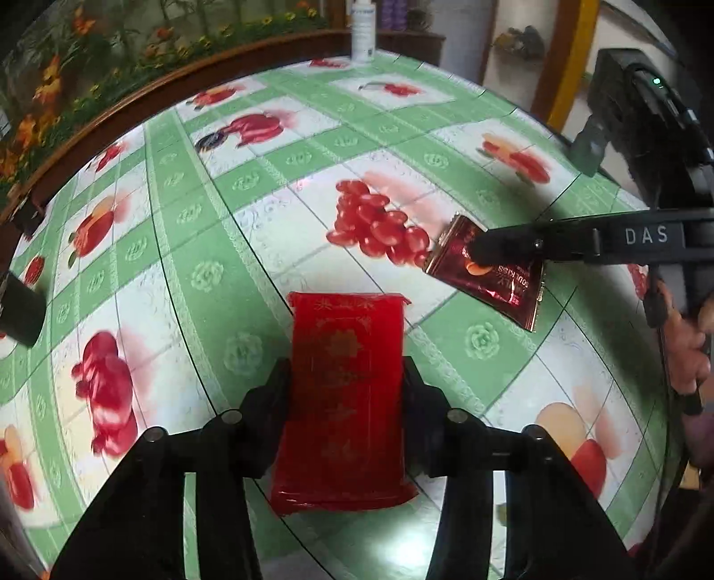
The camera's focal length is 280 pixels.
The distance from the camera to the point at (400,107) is 26.2 cm.
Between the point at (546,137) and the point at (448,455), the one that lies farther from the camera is the point at (546,137).
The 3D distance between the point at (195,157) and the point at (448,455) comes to 30.5 cm.
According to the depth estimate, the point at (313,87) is 30.3 cm from the camera.
